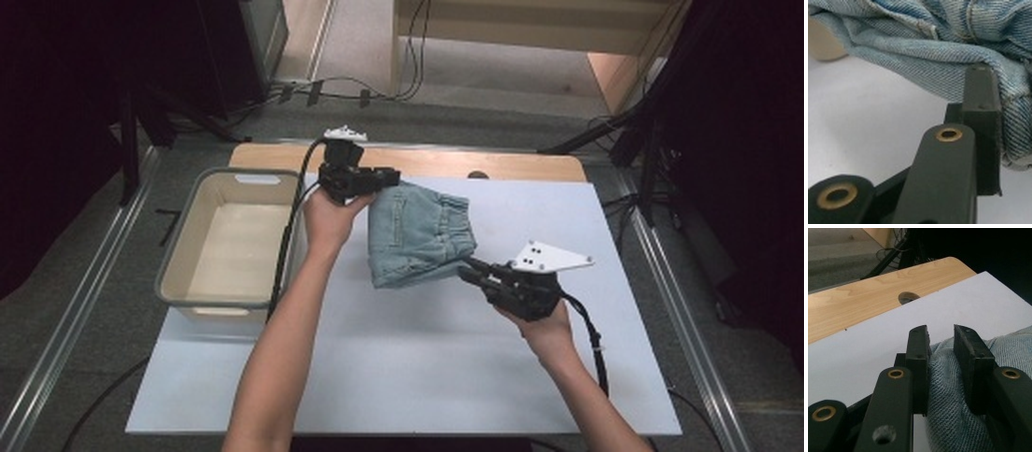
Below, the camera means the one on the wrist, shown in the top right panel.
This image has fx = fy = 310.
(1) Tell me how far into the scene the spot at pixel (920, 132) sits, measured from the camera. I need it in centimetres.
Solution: I'd estimate 27.2 centimetres.
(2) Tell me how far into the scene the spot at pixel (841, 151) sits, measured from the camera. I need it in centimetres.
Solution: I'd estimate 27.8 centimetres.
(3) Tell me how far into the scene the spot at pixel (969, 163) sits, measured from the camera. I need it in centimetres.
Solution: I'd estimate 6.4 centimetres.
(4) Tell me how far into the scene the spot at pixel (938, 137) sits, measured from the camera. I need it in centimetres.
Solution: I'd estimate 7.4 centimetres.
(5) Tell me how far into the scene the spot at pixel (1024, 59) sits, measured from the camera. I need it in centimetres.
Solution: I'd estimate 10.7 centimetres.
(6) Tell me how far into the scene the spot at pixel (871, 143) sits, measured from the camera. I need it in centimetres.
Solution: I'd estimate 27.6 centimetres.
